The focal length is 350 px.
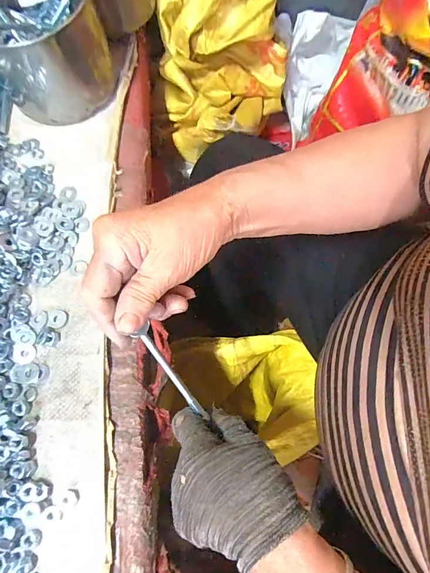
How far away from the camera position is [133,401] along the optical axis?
0.309 m

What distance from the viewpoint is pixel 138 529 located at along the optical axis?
0.267 metres

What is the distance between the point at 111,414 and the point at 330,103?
490 millimetres

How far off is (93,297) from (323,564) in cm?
23.7

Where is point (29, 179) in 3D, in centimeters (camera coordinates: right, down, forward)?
(-20.2, -11.1, 40.8)

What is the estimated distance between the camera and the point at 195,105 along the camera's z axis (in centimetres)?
52.0

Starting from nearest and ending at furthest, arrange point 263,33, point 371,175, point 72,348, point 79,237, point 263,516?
point 263,516
point 371,175
point 72,348
point 79,237
point 263,33

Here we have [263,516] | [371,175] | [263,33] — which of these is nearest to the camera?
[263,516]

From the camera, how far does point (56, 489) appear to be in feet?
0.911

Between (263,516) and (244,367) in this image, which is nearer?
(263,516)

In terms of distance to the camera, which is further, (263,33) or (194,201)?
(263,33)

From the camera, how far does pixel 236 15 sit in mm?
499

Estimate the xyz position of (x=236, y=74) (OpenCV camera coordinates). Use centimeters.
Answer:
(3.1, -29.2, 54.5)

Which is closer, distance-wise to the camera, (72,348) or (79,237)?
(72,348)

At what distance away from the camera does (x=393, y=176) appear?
0.981ft

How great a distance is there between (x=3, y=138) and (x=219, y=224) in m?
0.322

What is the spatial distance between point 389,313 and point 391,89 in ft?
0.972

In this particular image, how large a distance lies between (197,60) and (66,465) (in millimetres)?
551

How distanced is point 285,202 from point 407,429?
0.623ft

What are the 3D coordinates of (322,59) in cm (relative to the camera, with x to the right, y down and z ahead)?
(17.6, -35.9, 62.5)

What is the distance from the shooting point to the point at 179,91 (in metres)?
0.540

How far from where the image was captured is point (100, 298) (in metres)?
0.238

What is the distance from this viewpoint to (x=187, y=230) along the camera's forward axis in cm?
24.5
